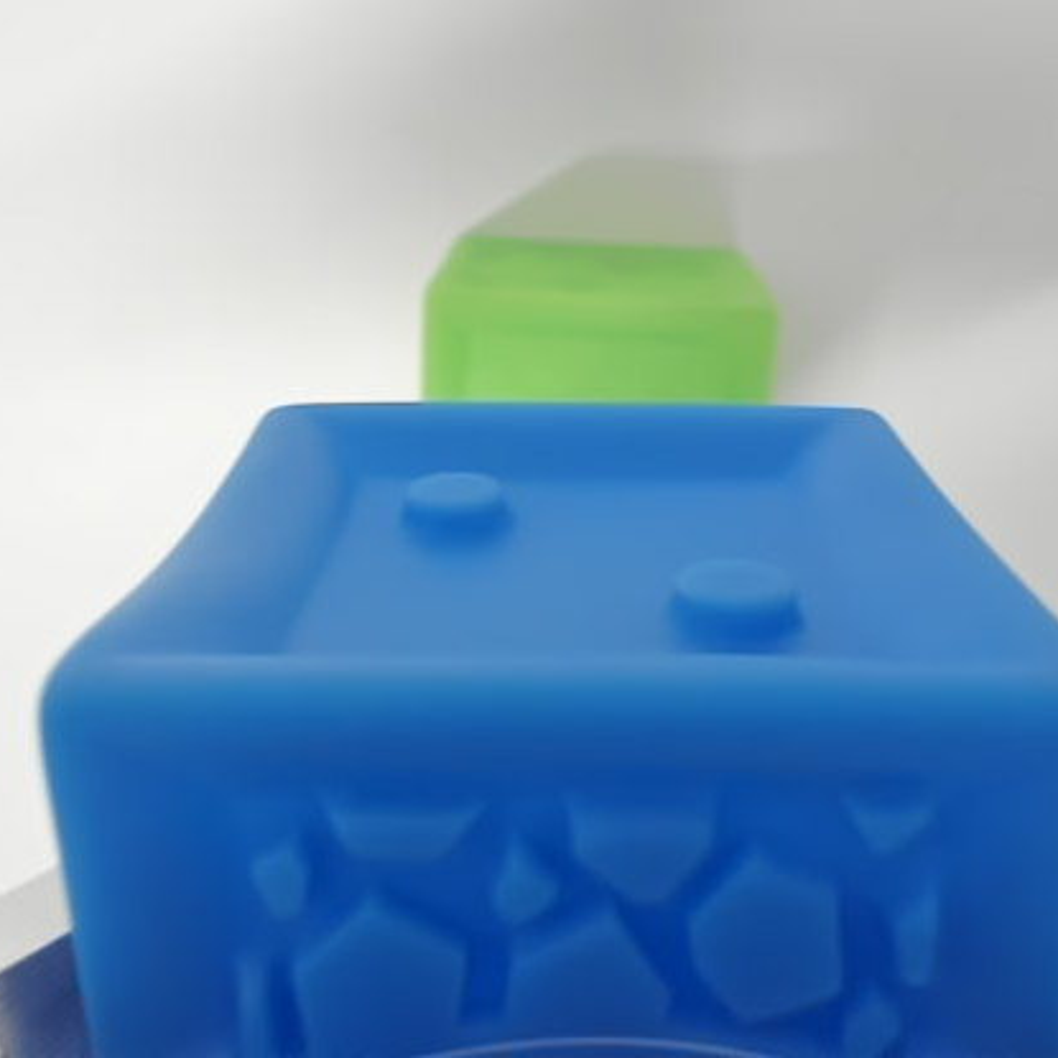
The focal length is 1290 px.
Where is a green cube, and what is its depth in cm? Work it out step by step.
Location: (531, 319)
Opposite edges: (427, 316), (777, 322)
Size in pixels = √((777 − 427)² + (322 − 316)²) = 350 px
Real size ≈ 5.2 cm
Depth = focal length × real size ÷ size in pixels = 1290 × 5.2 ÷ 350 = 19.2 cm
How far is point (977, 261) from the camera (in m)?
0.243
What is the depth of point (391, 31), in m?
0.231
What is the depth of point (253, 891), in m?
0.071
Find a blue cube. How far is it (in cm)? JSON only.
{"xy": [541, 720], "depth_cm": 6.8}
